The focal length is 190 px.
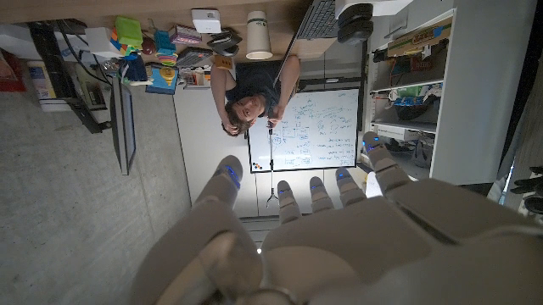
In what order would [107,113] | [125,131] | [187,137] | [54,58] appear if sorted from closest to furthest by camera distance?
1. [54,58]
2. [125,131]
3. [107,113]
4. [187,137]

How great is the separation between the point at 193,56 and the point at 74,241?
3.888ft

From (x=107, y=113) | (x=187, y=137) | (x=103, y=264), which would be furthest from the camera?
(x=187, y=137)

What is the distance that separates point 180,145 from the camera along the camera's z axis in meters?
2.350

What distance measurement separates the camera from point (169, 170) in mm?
2100

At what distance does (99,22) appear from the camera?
22.43 inches

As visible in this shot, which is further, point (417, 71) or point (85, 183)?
point (417, 71)

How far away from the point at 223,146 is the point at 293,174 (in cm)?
94.3

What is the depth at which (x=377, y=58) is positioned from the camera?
1.809 meters

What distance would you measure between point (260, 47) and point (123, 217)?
1573 millimetres

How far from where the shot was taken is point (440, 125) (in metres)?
1.232

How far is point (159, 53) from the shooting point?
0.738 metres

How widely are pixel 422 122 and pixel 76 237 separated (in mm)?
2738

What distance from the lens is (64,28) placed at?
54.8 centimetres

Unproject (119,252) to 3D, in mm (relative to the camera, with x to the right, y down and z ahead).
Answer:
(-1129, 612, 1386)

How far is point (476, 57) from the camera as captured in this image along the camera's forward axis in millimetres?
1138

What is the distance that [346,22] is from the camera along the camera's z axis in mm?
417

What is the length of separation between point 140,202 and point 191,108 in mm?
1112

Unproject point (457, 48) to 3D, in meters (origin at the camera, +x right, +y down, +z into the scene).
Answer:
(1.109, -0.623, 1.125)

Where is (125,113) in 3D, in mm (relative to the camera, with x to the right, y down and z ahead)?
(-644, -196, 822)

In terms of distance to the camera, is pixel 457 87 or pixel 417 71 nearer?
pixel 457 87

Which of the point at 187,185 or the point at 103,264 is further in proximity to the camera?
the point at 187,185

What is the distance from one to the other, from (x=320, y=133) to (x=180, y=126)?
1.668 m
